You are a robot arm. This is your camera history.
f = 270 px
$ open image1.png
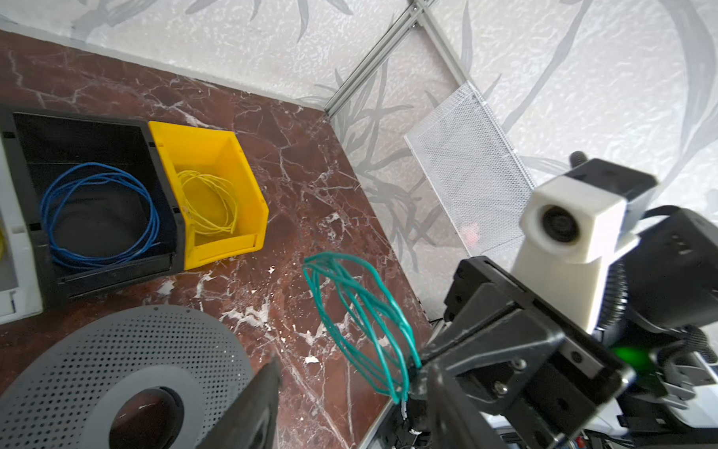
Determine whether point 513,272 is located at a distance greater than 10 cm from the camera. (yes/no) yes
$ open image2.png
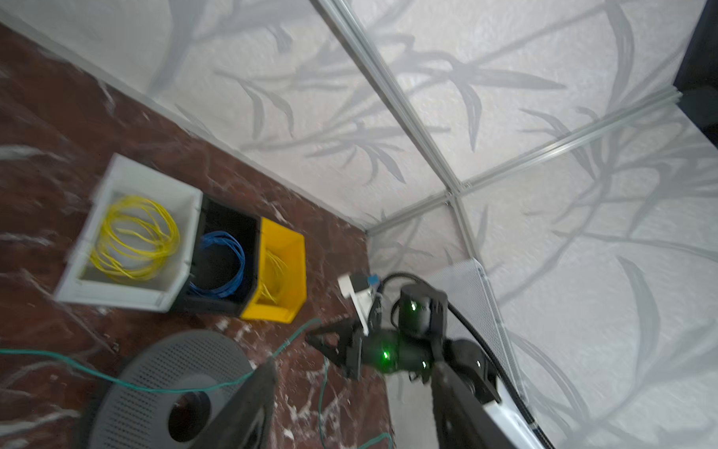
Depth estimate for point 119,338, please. 36.0 cm
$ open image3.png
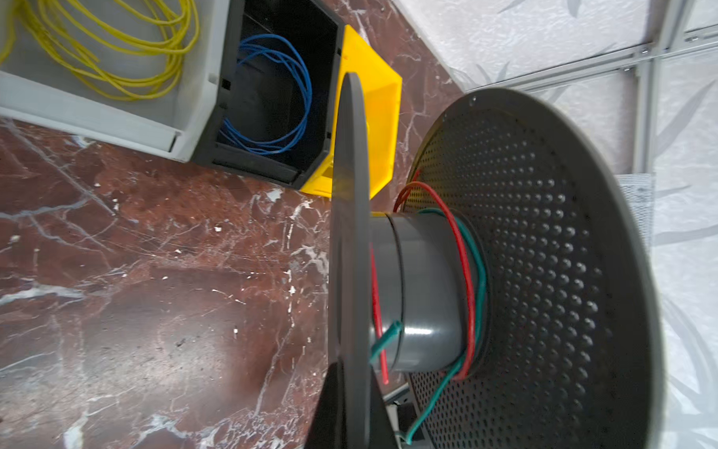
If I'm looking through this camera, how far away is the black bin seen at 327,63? 29.9 cm
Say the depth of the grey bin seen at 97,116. 18.4 cm
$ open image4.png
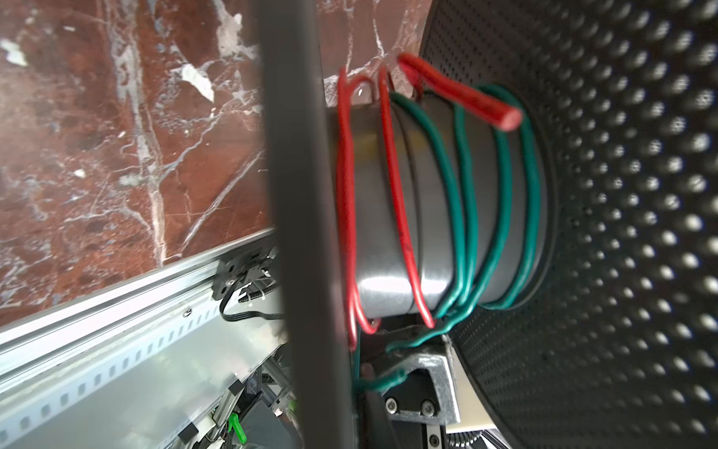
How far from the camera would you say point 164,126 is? 15.8 cm
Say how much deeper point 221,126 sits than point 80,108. 6.9 cm
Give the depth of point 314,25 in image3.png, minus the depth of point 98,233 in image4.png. 13.5 cm
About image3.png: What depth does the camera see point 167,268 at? 25.4 cm
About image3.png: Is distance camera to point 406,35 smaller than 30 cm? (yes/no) no
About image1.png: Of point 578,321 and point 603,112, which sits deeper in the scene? point 603,112
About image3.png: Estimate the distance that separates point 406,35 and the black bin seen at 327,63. 32.0 cm
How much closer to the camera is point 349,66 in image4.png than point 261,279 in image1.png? 17.0 cm
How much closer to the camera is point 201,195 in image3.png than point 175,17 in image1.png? 18.4 cm
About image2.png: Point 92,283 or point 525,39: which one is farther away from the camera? point 525,39
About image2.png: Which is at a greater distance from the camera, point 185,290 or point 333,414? point 333,414
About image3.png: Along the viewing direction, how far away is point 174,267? 25.9 cm
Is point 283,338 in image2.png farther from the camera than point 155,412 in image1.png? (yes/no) yes
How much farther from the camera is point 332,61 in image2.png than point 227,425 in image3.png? 22.4 cm
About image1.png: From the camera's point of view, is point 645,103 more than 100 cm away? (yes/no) no
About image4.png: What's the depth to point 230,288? 32.3 cm
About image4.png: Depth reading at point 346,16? 22.9 cm
